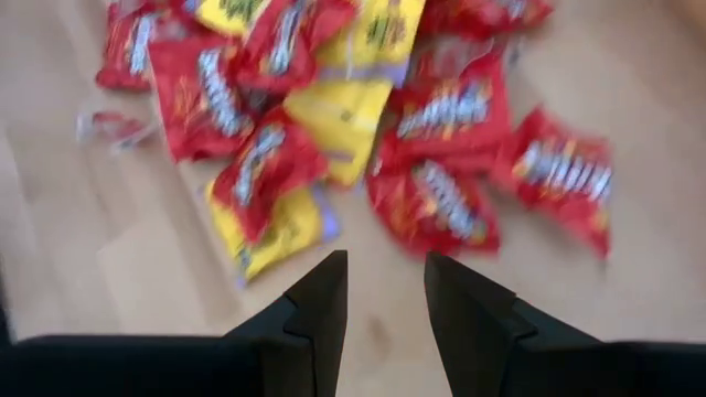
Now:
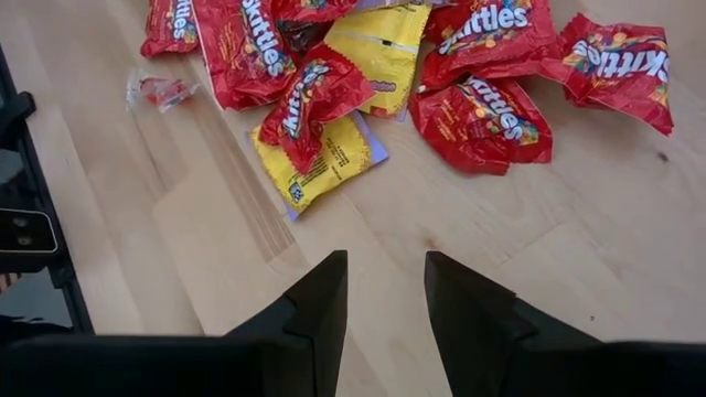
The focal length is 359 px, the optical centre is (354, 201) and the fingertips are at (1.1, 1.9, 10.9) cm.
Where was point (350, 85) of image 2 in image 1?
[304, 159]
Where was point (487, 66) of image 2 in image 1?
[443, 155]
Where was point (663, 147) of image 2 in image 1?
[600, 263]
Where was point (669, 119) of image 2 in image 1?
[606, 243]
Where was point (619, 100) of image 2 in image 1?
[564, 216]
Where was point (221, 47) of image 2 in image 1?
[176, 98]
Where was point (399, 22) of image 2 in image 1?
[359, 96]
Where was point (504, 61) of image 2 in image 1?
[460, 153]
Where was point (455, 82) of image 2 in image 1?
[411, 165]
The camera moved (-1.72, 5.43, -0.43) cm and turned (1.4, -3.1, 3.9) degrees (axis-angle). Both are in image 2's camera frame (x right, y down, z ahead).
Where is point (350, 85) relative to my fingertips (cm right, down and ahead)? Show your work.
Same point in image 1: (304, 159)
Lens distortion: small
Corrected for the turn = (304, 159) rotated by (-1.4, 3.1, -3.9) degrees = (321, 171)
Parallax in y = 171 - 85 = 86 px
Pixels from centre = 171 - 201 = -30 px
Depth = (focal length · move down - pixels from centre · move ahead) / parallax = (359 · 5.43 - (-30) · (-0.43)) / 86 = (1949.37 - 12.9) / 86 = 1936.47 / 86 = 22.5 cm
Right of the camera = (x - centre x) · depth / focal length = (350 - 354) · 22.5 / 359 = -0.3 cm
Down from the camera = (y - centre y) · depth / focal length = (85 - 201) · 22.5 / 359 = -7.3 cm
Offset = (right, down, depth) - fingertips = (-0.3, -7.3, 22.5) - (1.1, 1.9, 10.9) = (-1.4, -9.2, 11.6) cm
If I closed now, would that point be between the fingertips? no
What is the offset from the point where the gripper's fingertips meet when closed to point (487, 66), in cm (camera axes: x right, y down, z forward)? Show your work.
Same point in image 1: (443, 155)
Lens distortion: small
Corrected for the turn = (443, 155) rotated by (-1.4, 3.1, -3.9) degrees = (460, 157)
Parallax in y = 157 - 66 = 91 px
Pixels from centre = 157 - 201 = -44 px
Depth = (focal length · move down - pixels from centre · move ahead) / parallax = (359 · 5.43 - (-44) · (-0.43)) / 91 = (1949.37 - 18.92) / 91 = 1930.45 / 91 = 21.2 cm
Right of the camera = (x - centre x) · depth / focal length = (487 - 354) · 21.2 / 359 = 7.9 cm
Down from the camera = (y - centre y) · depth / focal length = (66 - 201) · 21.2 / 359 = -8.0 cm
Offset = (right, down, depth) - fingertips = (7.9, -8.0, 21.2) - (1.1, 1.9, 10.9) = (6.8, -9.9, 10.3) cm
If I closed now, would that point be between the fingertips? no
